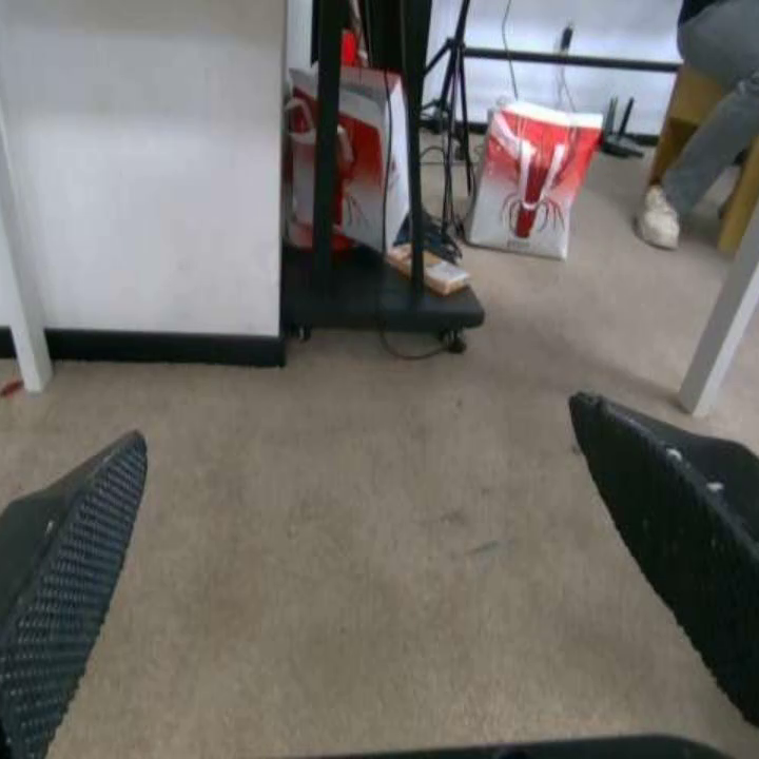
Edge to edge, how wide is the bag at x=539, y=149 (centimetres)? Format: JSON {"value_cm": 27}
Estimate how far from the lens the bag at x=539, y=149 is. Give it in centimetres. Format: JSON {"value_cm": 138}
